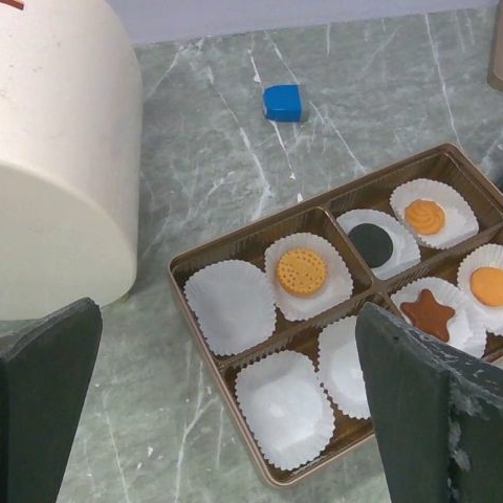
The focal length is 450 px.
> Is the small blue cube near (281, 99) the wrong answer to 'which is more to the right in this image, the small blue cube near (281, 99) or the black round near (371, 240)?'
Yes.
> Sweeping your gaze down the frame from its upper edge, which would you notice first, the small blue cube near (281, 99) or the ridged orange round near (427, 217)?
The small blue cube.
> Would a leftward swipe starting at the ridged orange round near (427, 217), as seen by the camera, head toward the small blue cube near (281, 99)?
Yes.
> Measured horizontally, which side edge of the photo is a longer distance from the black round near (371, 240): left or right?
Left.
